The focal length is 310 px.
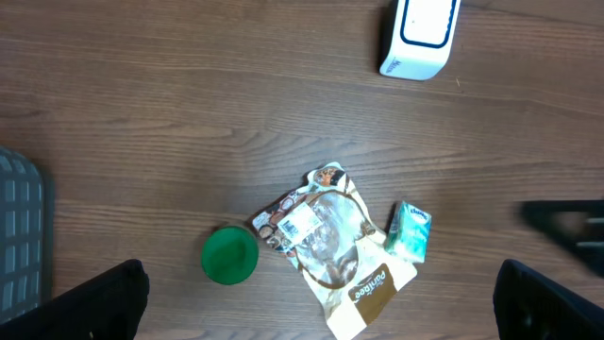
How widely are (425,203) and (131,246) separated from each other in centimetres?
43.5

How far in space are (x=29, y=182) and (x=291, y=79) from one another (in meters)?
0.36

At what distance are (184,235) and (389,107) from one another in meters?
0.36

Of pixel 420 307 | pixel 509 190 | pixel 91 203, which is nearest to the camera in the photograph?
pixel 91 203

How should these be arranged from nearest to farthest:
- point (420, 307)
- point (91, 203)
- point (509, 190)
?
1. point (91, 203)
2. point (420, 307)
3. point (509, 190)

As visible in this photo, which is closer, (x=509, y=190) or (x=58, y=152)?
(x=58, y=152)

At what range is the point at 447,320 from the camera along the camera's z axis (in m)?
0.47

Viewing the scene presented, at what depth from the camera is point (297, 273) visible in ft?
1.46

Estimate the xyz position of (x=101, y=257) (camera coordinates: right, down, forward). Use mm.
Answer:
(-274, 118, 413)

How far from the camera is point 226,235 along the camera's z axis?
1.165ft

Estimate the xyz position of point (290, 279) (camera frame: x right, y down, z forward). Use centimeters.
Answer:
(-1.9, 15.7, 44.3)

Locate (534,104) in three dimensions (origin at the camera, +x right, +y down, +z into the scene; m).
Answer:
(0.397, -0.114, 0.521)

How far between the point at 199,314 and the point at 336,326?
19.1 centimetres

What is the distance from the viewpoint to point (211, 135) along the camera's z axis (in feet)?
1.46

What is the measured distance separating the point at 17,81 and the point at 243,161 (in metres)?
0.33

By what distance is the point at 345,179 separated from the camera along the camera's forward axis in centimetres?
45.1

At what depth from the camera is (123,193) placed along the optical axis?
16.67 inches

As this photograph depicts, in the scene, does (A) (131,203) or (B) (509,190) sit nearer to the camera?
(A) (131,203)

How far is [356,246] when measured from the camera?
0.44 m

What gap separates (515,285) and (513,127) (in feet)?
1.75

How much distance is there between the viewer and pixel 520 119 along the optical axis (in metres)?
0.52

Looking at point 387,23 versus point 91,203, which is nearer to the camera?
point 91,203

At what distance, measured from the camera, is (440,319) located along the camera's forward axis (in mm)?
468
